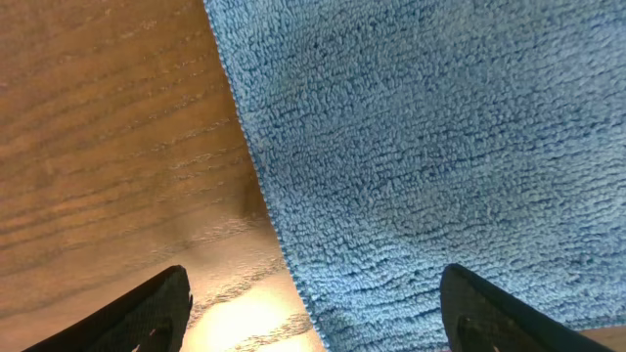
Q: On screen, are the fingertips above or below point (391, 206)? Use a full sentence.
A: In the photo, the fingertips are below point (391, 206).
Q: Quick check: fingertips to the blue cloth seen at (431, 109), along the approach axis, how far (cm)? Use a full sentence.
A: The blue cloth seen at (431, 109) lies ahead of the gripper tips, along the gripper axis, by 3.8 cm.
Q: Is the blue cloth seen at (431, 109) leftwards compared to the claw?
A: No.
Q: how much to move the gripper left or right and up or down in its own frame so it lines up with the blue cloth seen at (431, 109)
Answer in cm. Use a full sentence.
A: Aligning the claw with the blue cloth seen at (431, 109) in the gripper's own frame takes 4.2 cm to the right and 4.6 cm up.
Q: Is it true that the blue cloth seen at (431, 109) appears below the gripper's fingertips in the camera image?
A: No.
